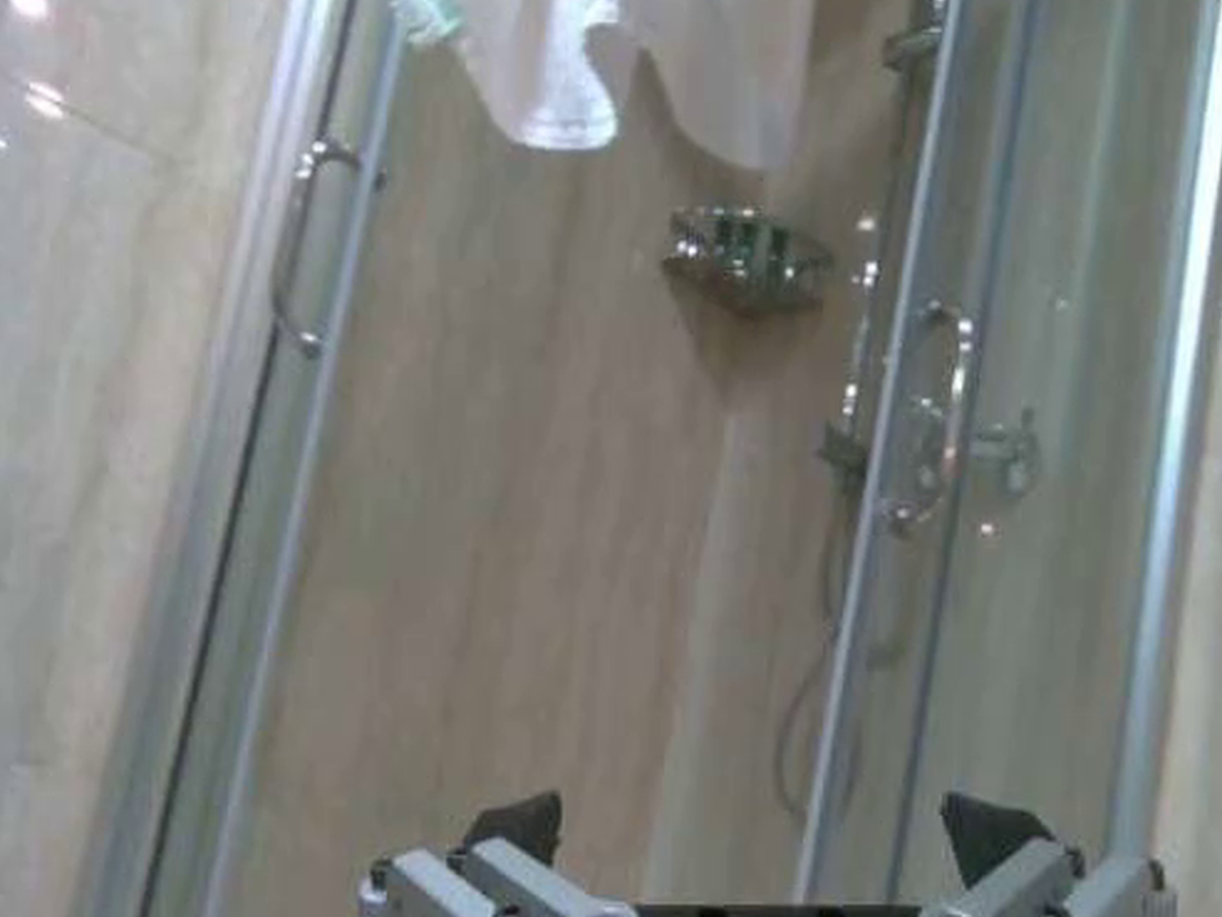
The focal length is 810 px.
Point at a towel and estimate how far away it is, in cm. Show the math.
Position in the image: (558, 16)
Opposite edges: (462, 55), (806, 55)
Size in the image = 806 - 462 = 344 px
Real size ≈ 25.7 cm
Depth = focal length · real size / size in the image = 810 · 25.7 / 344 = 60.5 cm
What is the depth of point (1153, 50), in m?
1.02
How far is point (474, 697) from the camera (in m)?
1.31
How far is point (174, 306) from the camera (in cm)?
104.2
